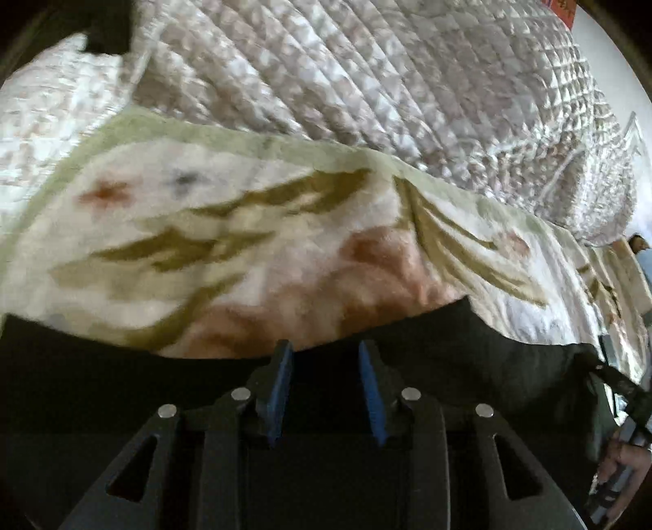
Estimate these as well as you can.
Q1. What is the distance between the fleece blanket at (245, 228) and the spot at pixel (416, 377), measured point to point? Tell me briefly.
A1. Close to 5.8 inches.

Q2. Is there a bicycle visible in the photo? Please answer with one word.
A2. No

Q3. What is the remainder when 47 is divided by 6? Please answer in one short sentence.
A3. The remainder is 5.

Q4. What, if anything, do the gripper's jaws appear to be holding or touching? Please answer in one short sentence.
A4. The gripper's jaws appear to be in contact with the black fabric.

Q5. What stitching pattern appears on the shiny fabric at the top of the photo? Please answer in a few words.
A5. A quilted diamond pattern

Q6. Estimate the distance from the camera to the fleece blanket at (245, 228). Tell me briefly.
A6. Somewhere near 6.8 inches.

Q7. which is deeper the quilted cream bedspread at (367, 82) or the spot at pixel (170, 175)
Tell me briefly.
A7. That's the quilted cream bedspread at (367, 82).

